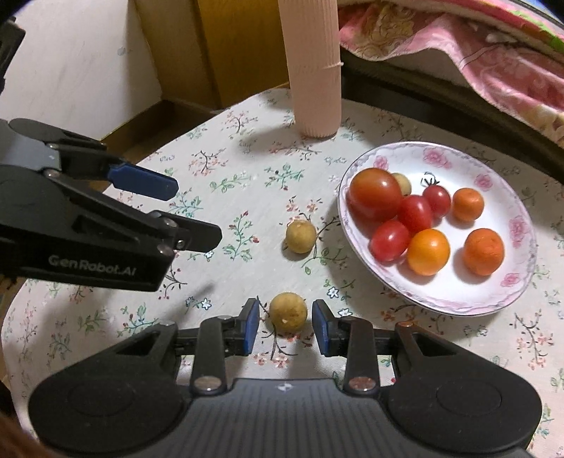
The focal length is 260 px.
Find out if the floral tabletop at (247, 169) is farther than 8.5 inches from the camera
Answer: yes
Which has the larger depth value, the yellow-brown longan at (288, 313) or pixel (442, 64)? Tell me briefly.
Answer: Pixel (442, 64), I'd say.
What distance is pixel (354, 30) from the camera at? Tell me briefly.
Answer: I'd estimate 9.1 inches.
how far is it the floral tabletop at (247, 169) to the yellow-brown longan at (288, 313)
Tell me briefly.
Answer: The distance is about 7.4 inches.
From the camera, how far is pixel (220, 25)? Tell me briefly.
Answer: Approximately 19.2 inches.
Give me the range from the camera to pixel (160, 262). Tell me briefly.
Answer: Estimated at 3.7 inches.
